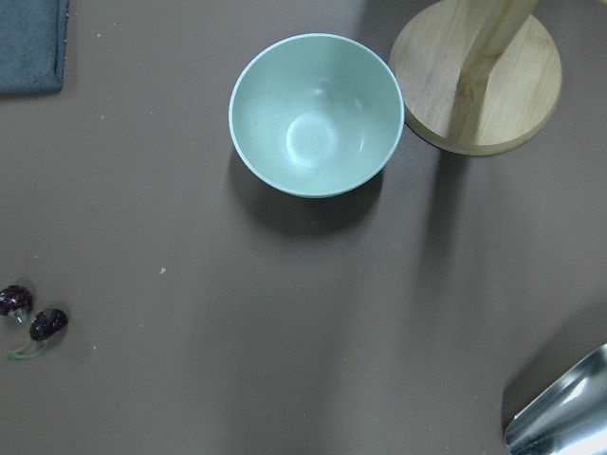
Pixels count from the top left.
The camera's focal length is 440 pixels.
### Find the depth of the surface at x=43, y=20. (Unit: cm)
41.4

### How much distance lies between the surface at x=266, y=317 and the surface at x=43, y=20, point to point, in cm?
35.0

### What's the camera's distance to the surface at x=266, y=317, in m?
0.362

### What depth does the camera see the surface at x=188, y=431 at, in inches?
13.7

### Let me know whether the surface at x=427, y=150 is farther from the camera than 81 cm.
No.

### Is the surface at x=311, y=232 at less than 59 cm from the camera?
Yes.

